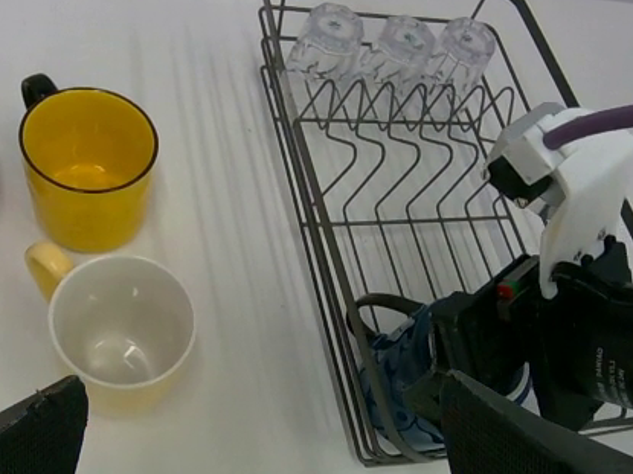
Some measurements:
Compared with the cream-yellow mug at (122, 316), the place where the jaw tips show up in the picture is lower.
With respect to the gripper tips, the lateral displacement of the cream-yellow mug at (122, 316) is 9.0 cm left.
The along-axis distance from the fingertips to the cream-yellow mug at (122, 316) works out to 16.6 cm.
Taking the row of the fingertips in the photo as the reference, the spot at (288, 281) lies above it.
